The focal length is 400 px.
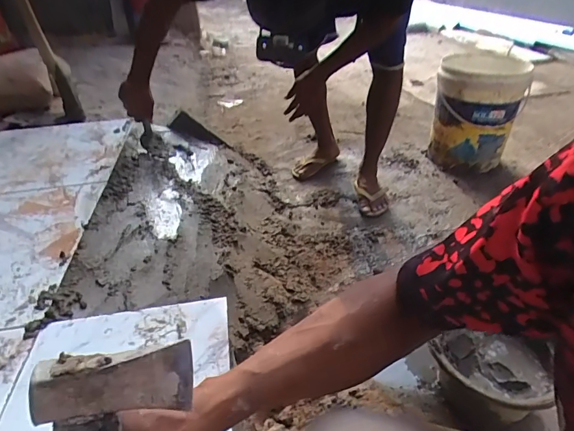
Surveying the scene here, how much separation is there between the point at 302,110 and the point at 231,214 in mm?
437

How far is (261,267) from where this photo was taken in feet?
3.500

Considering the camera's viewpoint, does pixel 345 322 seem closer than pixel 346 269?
Yes

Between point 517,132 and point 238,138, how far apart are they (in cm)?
128.8

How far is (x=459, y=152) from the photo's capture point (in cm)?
153.8

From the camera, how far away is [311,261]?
1.156 metres

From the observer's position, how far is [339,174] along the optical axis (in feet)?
5.353

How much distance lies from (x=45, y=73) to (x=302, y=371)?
1686 millimetres

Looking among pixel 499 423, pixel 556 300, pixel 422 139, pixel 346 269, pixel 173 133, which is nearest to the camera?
pixel 556 300

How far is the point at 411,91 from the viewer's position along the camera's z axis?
2.439 metres

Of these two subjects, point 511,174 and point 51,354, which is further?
point 511,174

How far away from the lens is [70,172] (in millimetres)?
1149

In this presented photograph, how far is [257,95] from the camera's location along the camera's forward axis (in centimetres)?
262.4

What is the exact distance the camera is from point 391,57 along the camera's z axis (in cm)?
124.4

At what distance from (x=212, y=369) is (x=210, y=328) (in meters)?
0.075

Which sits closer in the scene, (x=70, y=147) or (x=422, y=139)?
(x=70, y=147)

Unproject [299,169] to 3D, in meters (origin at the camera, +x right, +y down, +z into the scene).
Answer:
(0.048, -0.187, 1.618)

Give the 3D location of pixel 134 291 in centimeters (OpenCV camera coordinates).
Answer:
(-29.5, 14.7, 77.6)

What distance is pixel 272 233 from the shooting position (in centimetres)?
123.7

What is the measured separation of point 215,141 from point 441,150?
88.5 cm

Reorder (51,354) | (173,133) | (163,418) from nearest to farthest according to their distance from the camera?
(163,418)
(51,354)
(173,133)

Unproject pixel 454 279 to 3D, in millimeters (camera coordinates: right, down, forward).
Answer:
(134, 51, 322)

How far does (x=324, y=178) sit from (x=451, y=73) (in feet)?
2.065
